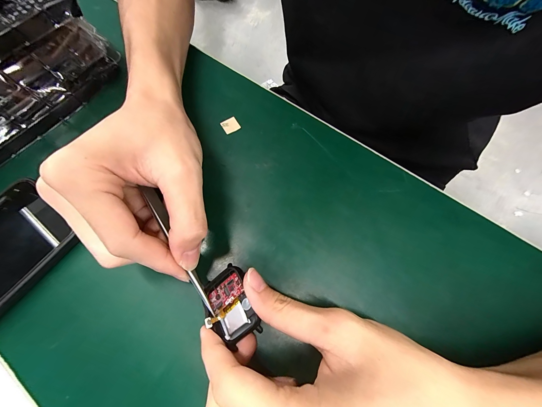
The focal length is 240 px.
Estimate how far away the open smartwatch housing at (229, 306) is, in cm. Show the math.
Opposite edges: (211, 280), (236, 349)
Actual span ~ 5.0 cm
Span in the image = sqrt((236 - 211)**2 + (349 - 280)**2) = 73 px
Depth = focal length * actual span / span in the image = 240 * 5.0 / 73 = 16.4 cm
